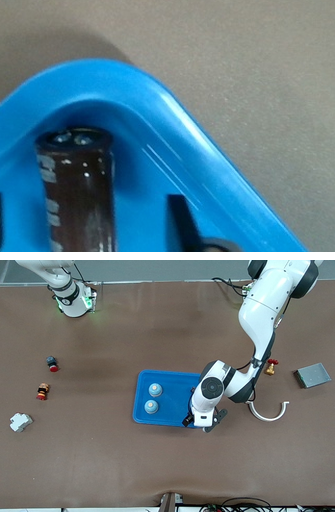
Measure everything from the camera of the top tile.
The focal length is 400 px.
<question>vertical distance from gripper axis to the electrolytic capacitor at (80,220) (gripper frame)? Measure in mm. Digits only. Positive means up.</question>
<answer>+13</answer>
